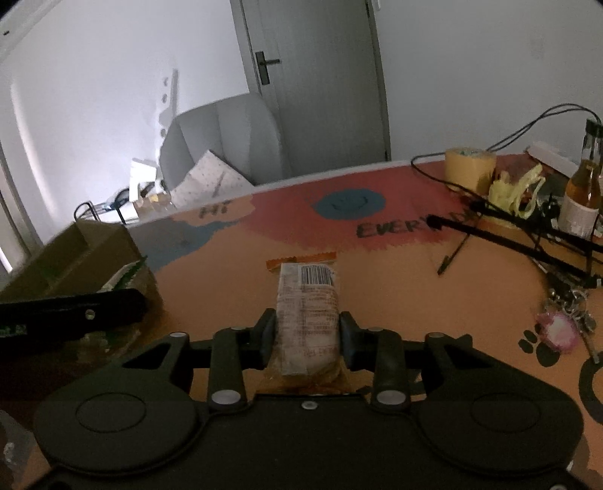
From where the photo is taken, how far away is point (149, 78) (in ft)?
4.623

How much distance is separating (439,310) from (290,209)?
252 millimetres

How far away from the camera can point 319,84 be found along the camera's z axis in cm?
159.3

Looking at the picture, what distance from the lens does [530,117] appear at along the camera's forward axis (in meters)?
0.527

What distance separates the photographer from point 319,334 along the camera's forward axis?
0.126 m

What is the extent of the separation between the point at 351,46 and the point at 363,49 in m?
0.084

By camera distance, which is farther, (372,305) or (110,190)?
(110,190)

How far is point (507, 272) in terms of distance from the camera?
0.218m

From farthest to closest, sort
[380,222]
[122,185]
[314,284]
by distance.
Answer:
[122,185], [380,222], [314,284]

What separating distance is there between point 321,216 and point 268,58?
1.621 m

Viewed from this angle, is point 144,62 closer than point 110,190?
Yes

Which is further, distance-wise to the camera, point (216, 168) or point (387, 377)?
point (216, 168)

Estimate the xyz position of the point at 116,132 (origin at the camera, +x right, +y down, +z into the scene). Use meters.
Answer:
(-1.401, -0.847, 1.565)

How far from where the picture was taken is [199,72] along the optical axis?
1.458 metres

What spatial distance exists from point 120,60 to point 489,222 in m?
2.214

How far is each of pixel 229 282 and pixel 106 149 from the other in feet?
6.957

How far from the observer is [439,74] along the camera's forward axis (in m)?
0.930

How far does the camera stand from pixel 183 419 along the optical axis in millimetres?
45

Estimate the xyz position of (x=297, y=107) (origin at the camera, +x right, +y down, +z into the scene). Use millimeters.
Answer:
(-78, -918, 1675)

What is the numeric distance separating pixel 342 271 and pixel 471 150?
0.939 ft

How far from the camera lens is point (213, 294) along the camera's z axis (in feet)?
0.892

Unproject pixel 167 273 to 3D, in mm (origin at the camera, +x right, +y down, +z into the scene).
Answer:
(-175, 30, 317)

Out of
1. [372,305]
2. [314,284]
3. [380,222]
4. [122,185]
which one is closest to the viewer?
[314,284]
